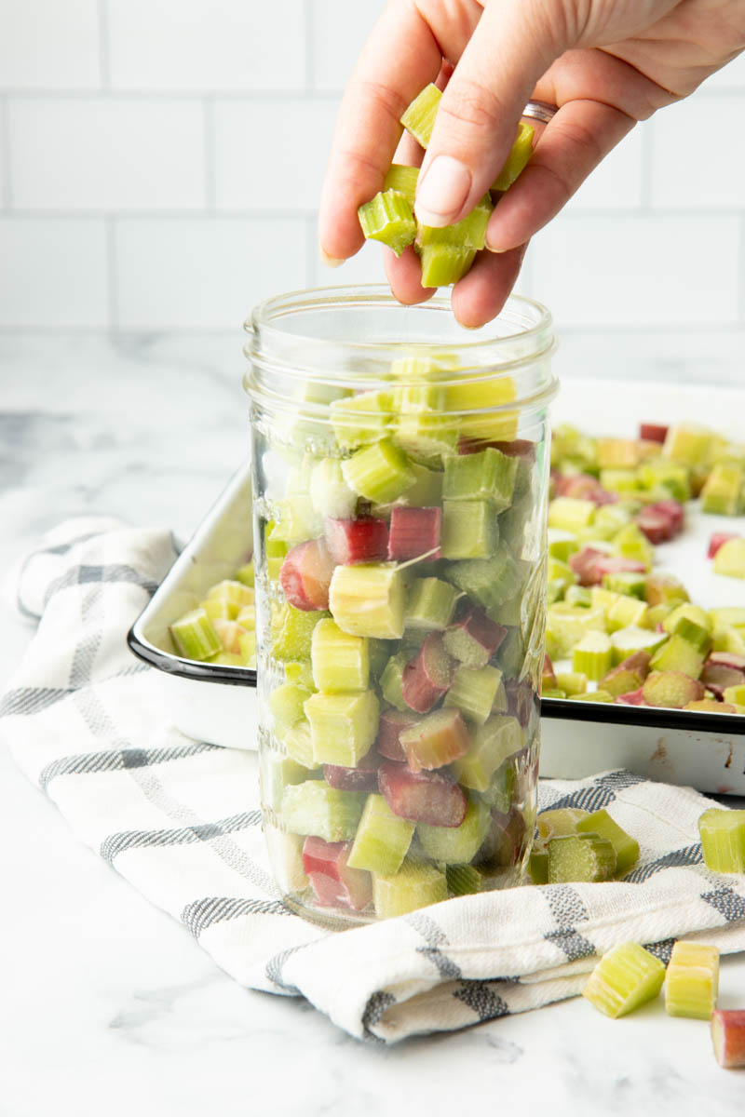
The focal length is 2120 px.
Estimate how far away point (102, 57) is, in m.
1.391
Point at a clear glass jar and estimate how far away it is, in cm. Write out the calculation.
Position in the image: (398, 594)
Edge pixels: (393, 911), (398, 303)
Span in the image = √((398 − 393)² + (911 − 303)²) = 608 px
Physical span ≈ 18.8 cm
Depth = focal length × physical span ÷ span in the image = 2120 × 18.8 ÷ 608 = 65.6 cm
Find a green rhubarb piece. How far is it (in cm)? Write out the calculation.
Position in the image: (320, 810)
Edge pixels: (281, 803), (358, 816)
Span in the image = √((358 − 281)² + (816 − 803)²) = 78 px
Physical span ≈ 2.5 cm
Depth = focal length × physical span ÷ span in the image = 2120 × 2.5 ÷ 78 = 67.9 cm
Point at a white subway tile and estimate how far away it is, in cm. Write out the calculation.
Position in the image: (106, 153)
Edge pixels: (10, 151), (202, 155)
Span in the image = √((202 − 10)² + (155 − 151)²) = 192 px
Physical span ≈ 12.9 cm
Depth = focal length × physical span ÷ span in the image = 2120 × 12.9 ÷ 192 = 142.4 cm
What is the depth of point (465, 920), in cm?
66.0
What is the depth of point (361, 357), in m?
0.638
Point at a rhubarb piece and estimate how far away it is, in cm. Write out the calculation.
Position in the image: (421, 795)
Edge pixels: (377, 775), (465, 814)
Span in the image = √((465 − 377)² + (814 − 775)²) = 96 px
Physical span ≈ 2.9 cm
Depth = focal length × physical span ÷ span in the image = 2120 × 2.9 ÷ 96 = 64.0 cm
